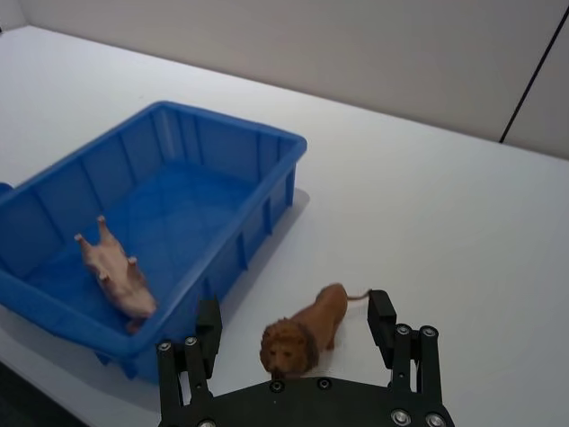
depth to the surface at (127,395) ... 233 millimeters.
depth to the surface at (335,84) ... 552 millimeters.
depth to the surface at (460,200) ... 391 millimeters.
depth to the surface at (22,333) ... 265 millimeters.
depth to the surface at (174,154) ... 418 millimeters.
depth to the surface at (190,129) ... 388 millimeters.
